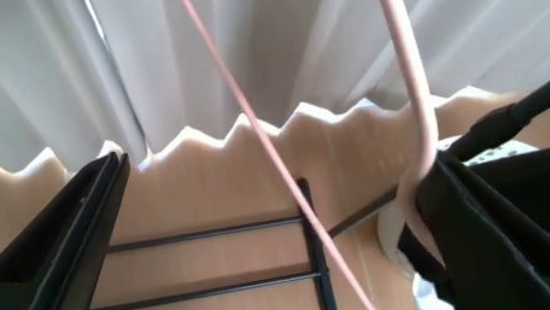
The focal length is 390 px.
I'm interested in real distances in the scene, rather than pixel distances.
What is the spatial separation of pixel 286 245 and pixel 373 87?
20.46 inches

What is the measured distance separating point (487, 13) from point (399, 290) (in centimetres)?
75.2

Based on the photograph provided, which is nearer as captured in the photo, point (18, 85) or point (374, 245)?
point (18, 85)

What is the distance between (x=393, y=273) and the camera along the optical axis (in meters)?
1.188

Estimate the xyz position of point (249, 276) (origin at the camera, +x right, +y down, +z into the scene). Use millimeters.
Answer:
(-76, 349, 1119)

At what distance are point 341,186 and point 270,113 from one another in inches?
12.86

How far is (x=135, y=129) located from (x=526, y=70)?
1.192 metres

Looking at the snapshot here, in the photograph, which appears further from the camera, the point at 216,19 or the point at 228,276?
the point at 228,276

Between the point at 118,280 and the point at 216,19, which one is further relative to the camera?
the point at 118,280

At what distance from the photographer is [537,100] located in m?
0.382

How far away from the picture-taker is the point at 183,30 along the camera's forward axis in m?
0.778

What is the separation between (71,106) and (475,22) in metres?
0.954

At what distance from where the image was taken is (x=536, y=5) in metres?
0.979

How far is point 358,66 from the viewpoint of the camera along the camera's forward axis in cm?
106.4

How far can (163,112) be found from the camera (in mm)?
1020

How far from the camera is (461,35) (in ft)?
3.289

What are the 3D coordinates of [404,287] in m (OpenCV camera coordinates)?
(0.377, 0.389, 1.175)

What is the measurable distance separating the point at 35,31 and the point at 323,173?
875 mm

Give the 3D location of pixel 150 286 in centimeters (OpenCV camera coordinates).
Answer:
(-35.0, 36.8, 106.7)

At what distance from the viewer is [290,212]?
120.9 cm

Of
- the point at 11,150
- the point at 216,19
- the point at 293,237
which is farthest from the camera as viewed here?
the point at 293,237

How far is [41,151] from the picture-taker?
1.059 m

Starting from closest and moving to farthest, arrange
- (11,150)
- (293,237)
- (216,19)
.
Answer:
1. (216,19)
2. (11,150)
3. (293,237)
